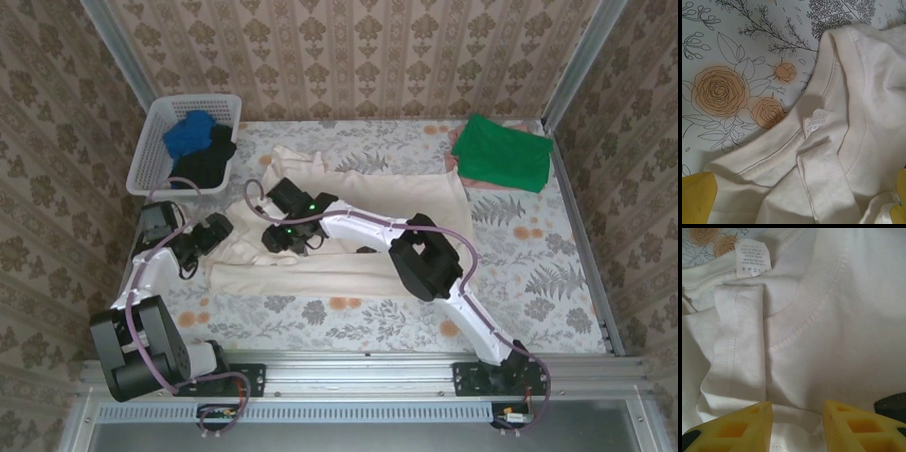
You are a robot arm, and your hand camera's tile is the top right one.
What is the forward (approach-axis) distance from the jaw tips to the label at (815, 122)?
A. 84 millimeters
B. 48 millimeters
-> A
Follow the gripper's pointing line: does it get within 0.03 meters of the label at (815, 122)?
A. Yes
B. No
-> A
